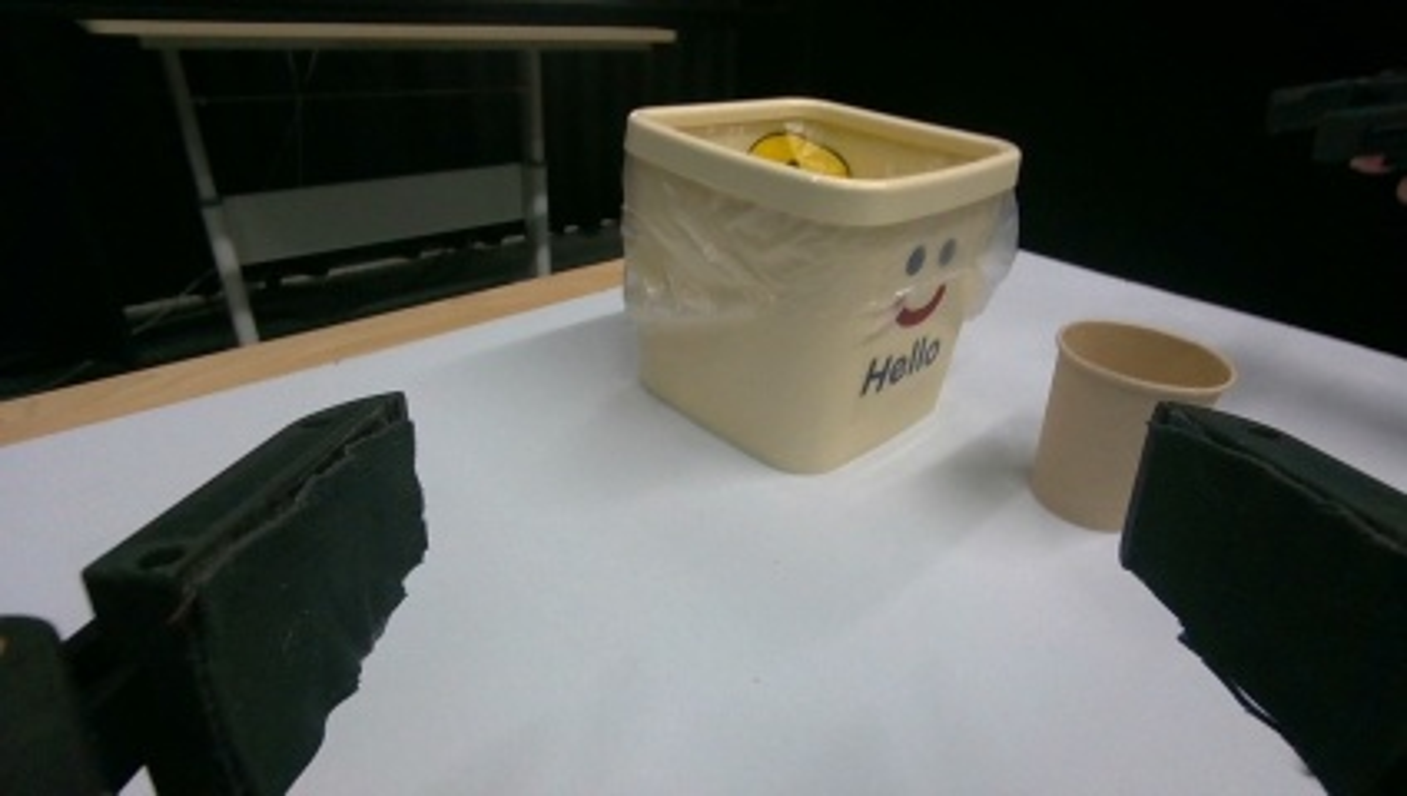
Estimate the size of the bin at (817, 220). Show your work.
Real size ≈ 19.7 cm
Opposite edges: (626, 278), (991, 292)
Apparent size = √((991 − 626)² + (292 − 278)²) = 365 px
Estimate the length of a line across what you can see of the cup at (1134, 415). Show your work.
Real size ≈ 9.9 cm
Opposite edges: (1114, 529), (1150, 330)
Apparent size = √((1150 − 1114)² + (529 − 330)²) = 202 px
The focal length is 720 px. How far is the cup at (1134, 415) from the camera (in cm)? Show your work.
Depth = focal length × real size / apparent size = 720 × 9.9 / 202 = 35.3 cm
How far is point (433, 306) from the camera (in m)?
0.557
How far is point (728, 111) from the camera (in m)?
0.413
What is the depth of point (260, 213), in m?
1.594
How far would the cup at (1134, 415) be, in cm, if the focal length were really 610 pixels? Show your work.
Depth = focal length × real size / apparent size = 610 × 9.9 / 202 = 29.9 cm
